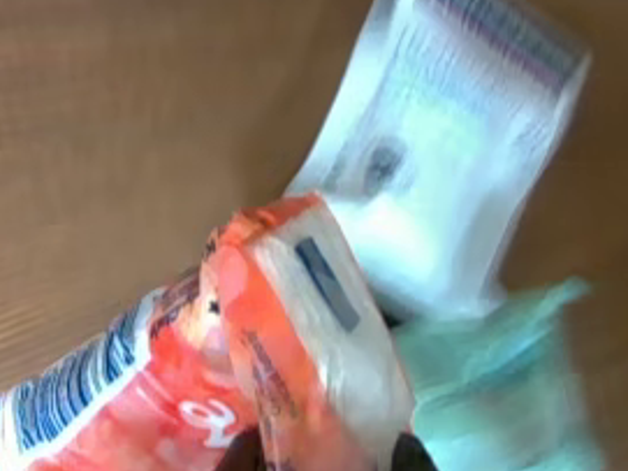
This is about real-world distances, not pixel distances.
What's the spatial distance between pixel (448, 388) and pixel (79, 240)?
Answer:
12.6 cm.
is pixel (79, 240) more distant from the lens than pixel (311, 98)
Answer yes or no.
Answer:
No.
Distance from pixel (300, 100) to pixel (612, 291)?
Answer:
17.6 cm.
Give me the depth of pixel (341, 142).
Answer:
25.2 cm.
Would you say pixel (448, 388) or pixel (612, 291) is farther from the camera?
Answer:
Pixel (612, 291).
